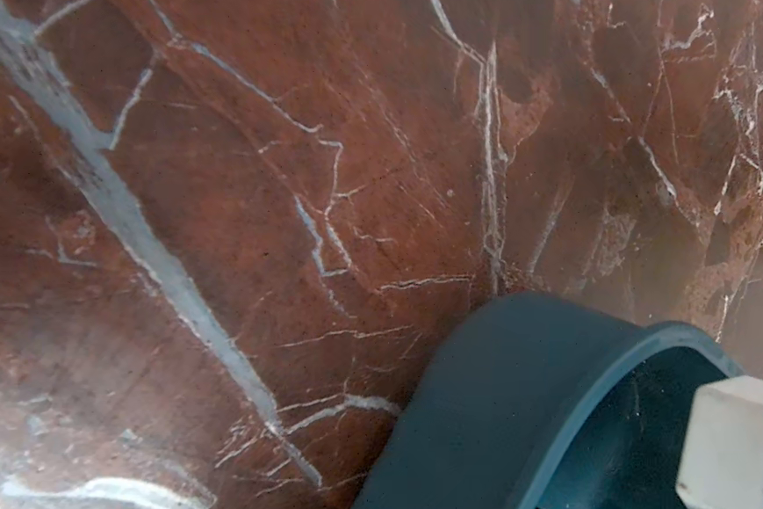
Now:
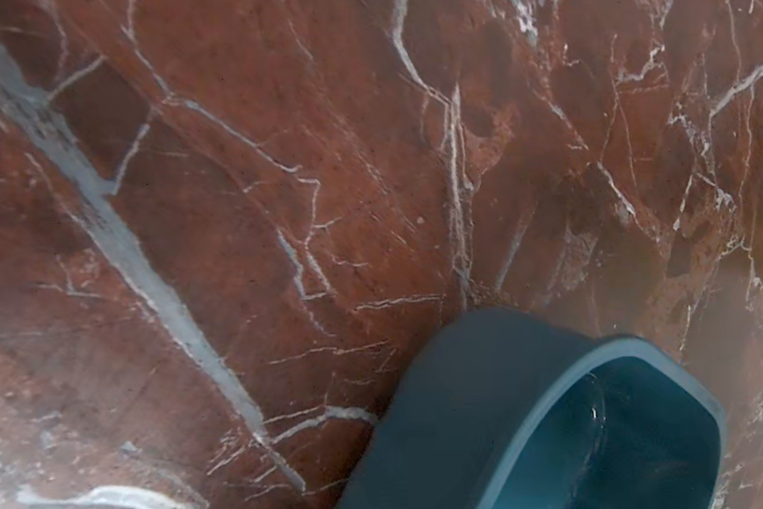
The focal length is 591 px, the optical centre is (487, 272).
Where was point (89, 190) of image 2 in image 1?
[84, 142]
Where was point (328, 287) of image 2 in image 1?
[350, 263]
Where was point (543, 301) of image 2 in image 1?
[577, 286]
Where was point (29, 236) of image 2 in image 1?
[14, 193]
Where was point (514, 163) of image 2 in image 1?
[552, 133]
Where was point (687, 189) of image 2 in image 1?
[730, 171]
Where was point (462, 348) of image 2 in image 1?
[494, 334]
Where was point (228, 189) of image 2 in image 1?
[241, 149]
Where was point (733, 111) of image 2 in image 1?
out of view
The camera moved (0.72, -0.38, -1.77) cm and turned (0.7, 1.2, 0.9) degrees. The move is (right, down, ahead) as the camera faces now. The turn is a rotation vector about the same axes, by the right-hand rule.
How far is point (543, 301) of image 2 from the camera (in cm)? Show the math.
Same point in image 1: (577, 286)
Lens distortion: small
Without the rotation = (577, 286) rotated by (-0.7, -1.2, -0.9) degrees = (565, 292)
Parallax in x = 565 − 543 = 22 px
Pixels from centre = 565 − 487 = 78 px
Depth = (focal length × move right − pixels from centre × move ahead) / parallax = (591 × 0.72 − 78 × (-1.77)) / 22 = (425.52 − (-138.06)) / 22 = 563.58 / 22 = 25.6 cm
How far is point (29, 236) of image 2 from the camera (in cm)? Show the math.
Same point in image 1: (14, 193)
Lens distortion: small
Without the rotation = (14, 193) rotated by (-0.7, -1.2, -0.9) degrees = (-7, 207)
Parallax in x = -7 − 29 = -36 px
Pixels from centre = -7 − 487 = -494 px
Depth = (focal length × move right − pixels from centre × move ahead) / parallax = (591 × 0.72 − (-494) × (-1.77)) / (-36) = (425.52 − 874.38) / (-36) = -448.86 / (-36) = 12.5 cm
